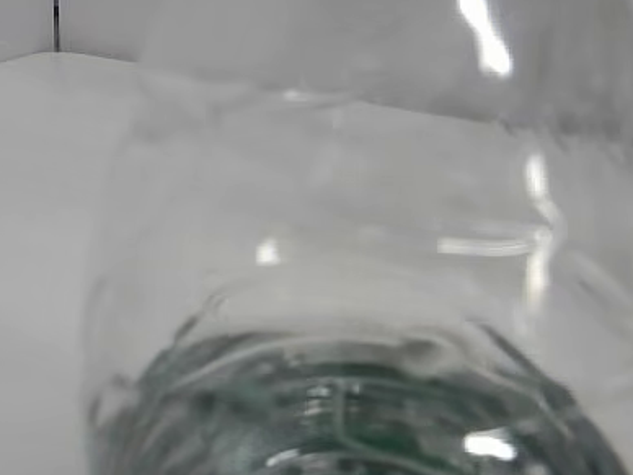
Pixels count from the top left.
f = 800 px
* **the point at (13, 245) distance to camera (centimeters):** 32
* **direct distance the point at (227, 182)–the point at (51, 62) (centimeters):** 27
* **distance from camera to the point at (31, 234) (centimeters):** 34
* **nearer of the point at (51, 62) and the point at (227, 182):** point at (227, 182)
